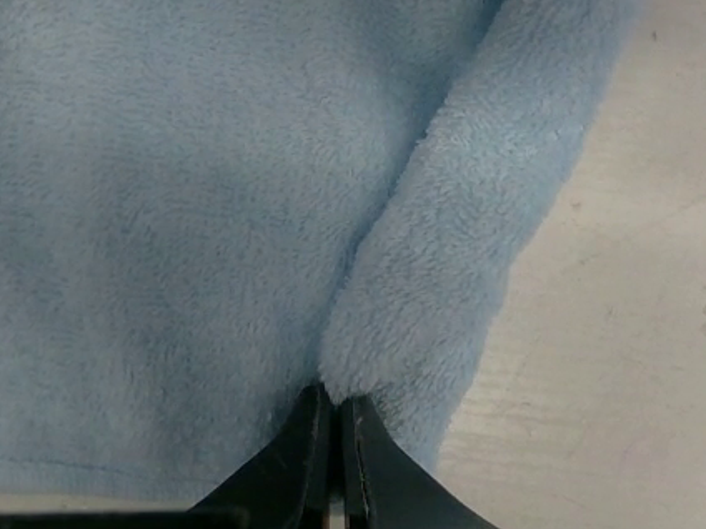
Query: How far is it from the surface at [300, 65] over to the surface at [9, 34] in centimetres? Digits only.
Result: 6
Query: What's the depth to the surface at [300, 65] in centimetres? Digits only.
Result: 15
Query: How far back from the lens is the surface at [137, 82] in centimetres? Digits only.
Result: 15
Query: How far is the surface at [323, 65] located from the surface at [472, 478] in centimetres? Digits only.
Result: 11
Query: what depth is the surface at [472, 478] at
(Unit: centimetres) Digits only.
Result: 16
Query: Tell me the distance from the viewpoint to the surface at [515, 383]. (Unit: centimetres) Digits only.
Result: 16
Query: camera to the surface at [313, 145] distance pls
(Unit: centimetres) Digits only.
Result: 15
